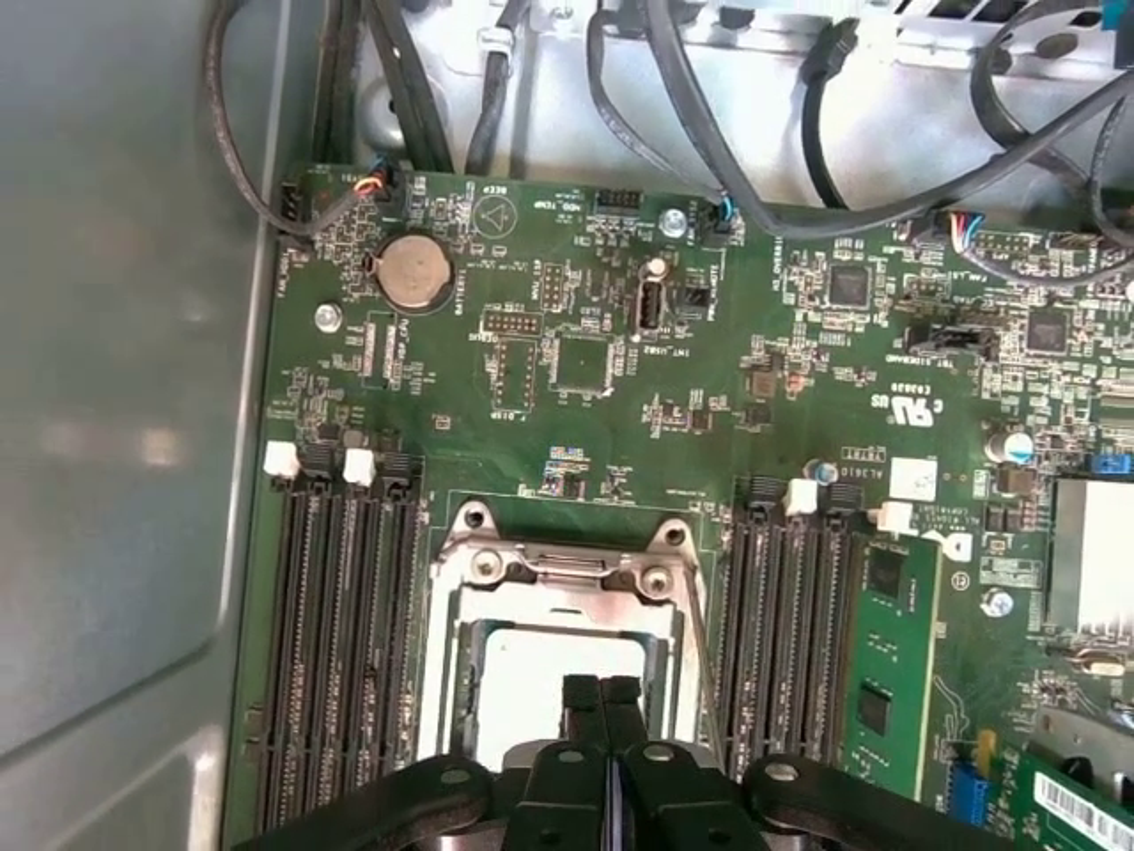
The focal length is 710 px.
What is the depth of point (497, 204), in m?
0.199
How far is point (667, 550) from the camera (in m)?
0.195
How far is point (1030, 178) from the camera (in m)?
0.212
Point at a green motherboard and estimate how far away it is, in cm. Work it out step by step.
Pixel: (863, 417)
Edges: (256, 507), (1057, 512)
Span in pixels = √((1057 − 256)² + (512 − 507)²) = 801 px
Actual span ≈ 22.6 cm
Depth = focal length × actual span / span in pixels = 710 × 22.6 / 801 = 20.0 cm
